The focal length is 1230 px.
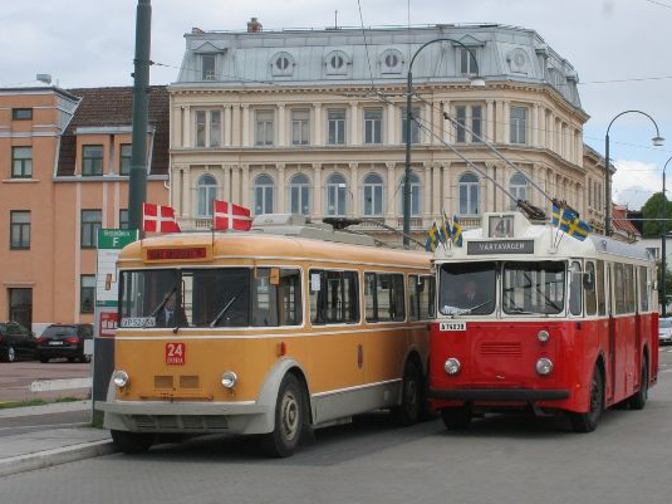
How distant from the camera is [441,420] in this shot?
19342 millimetres

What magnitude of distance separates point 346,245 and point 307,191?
46.7 metres

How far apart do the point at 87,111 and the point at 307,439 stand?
49.2 metres

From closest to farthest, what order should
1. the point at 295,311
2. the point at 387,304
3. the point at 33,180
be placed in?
1. the point at 295,311
2. the point at 387,304
3. the point at 33,180

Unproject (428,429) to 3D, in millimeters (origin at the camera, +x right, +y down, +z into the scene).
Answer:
(1347, 2566, 17755)

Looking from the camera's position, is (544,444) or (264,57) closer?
(544,444)

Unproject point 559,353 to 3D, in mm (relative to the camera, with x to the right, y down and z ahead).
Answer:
(2879, 1310, 15743)

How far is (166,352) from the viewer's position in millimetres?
13680

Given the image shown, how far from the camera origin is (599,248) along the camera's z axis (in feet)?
57.8

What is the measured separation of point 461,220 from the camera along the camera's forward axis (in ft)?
203

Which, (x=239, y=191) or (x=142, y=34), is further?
(x=239, y=191)

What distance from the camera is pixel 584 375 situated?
52.9ft

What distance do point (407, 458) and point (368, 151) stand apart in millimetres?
48434

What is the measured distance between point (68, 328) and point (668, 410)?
26673 millimetres

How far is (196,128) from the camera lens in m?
63.3

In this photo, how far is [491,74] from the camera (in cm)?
6124

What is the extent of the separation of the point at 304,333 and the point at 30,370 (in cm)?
2468

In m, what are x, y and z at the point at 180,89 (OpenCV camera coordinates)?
(-7.99, -8.32, 63.20)

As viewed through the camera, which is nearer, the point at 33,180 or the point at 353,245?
the point at 353,245

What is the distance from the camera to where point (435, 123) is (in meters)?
61.8

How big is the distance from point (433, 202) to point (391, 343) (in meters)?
44.5

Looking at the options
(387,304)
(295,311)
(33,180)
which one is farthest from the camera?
(33,180)

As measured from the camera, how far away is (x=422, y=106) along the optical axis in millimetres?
63039
